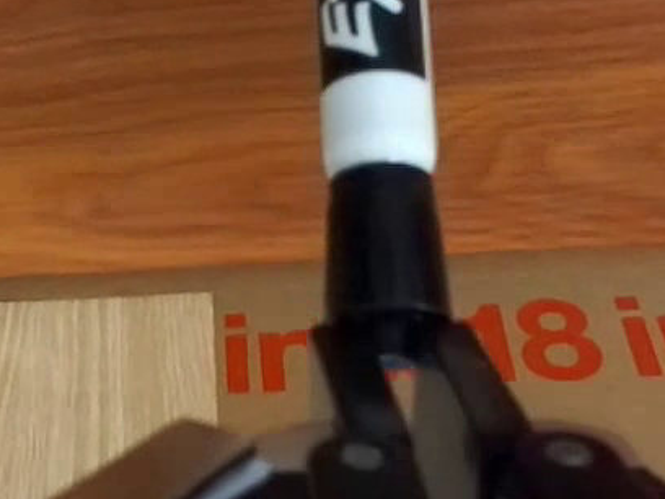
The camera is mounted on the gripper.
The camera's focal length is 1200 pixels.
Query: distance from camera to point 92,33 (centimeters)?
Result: approximately 31.2 cm
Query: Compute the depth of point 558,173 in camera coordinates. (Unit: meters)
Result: approximately 0.361 m
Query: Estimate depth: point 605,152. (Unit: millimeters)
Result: approximately 356 mm
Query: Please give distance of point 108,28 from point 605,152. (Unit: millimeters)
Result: approximately 147 mm
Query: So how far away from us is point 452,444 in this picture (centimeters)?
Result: approximately 14.7 cm
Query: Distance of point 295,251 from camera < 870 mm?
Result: yes
